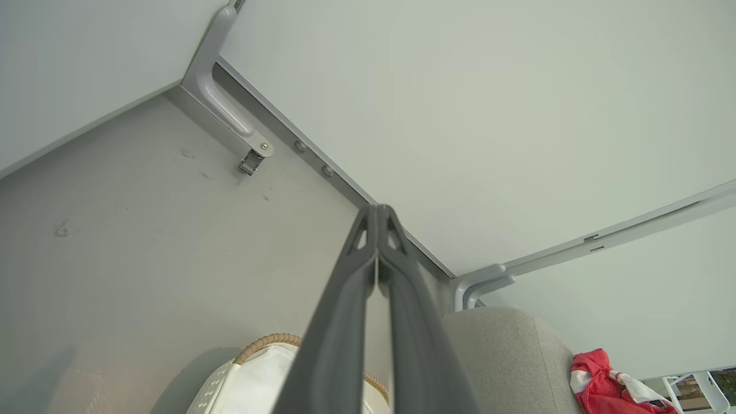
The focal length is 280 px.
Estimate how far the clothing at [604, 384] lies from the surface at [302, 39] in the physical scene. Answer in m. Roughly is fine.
0.85 m
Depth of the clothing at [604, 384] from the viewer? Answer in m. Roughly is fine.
0.47 m
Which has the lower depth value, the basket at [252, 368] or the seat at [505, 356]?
the basket
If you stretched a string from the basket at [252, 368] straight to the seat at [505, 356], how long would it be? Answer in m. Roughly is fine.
0.46 m
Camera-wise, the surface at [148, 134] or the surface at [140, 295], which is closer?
the surface at [140, 295]
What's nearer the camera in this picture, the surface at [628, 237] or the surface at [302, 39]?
the surface at [302, 39]
